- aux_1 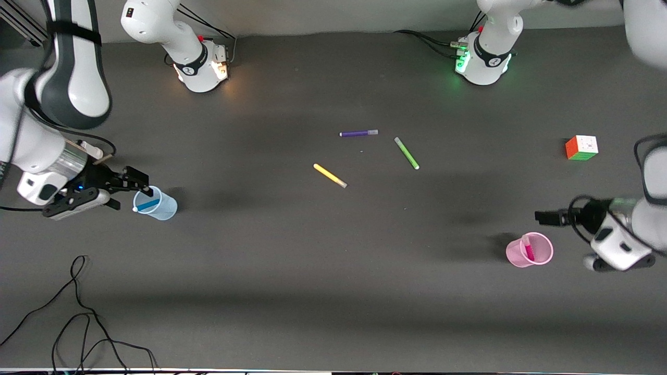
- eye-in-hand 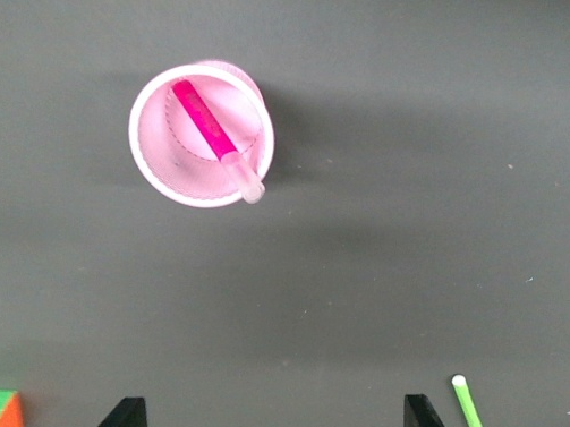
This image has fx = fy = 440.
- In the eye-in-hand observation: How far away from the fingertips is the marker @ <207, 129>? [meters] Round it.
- about 0.22 m
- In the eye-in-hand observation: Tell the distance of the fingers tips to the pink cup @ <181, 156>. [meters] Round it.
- about 0.25 m
